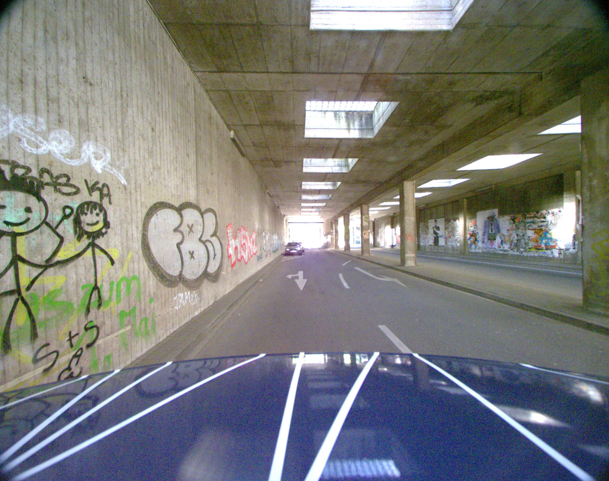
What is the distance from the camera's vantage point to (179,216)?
387 centimetres

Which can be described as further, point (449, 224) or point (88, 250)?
point (449, 224)

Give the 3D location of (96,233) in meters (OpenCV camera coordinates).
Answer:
(-2.19, -0.08, 2.29)

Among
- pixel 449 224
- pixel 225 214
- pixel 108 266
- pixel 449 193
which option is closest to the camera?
pixel 108 266

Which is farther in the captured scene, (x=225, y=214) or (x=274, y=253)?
(x=274, y=253)

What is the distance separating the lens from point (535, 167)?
1096 centimetres

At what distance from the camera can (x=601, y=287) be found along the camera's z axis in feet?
12.1

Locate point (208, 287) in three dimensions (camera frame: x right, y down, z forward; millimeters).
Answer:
(-2197, 1074, 5017)

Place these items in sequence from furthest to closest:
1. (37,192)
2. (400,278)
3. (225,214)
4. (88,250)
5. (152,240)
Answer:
(400,278) → (225,214) → (152,240) → (88,250) → (37,192)

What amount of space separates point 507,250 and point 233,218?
17.1 meters

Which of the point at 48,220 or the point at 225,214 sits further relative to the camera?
the point at 225,214

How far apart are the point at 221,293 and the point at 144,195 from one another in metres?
3.48

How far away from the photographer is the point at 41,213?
1801 mm

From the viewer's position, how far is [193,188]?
4364 mm

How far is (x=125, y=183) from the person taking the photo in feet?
8.91

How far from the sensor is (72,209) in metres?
2.07

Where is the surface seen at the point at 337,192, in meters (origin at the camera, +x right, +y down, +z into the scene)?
(2.31, -3.34, 15.51)

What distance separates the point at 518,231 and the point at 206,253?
17.6 metres

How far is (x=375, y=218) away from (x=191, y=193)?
122 feet

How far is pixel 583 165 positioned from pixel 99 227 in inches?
287

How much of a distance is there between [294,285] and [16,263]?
6996 millimetres

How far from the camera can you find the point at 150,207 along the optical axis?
3.17m

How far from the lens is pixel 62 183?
198cm
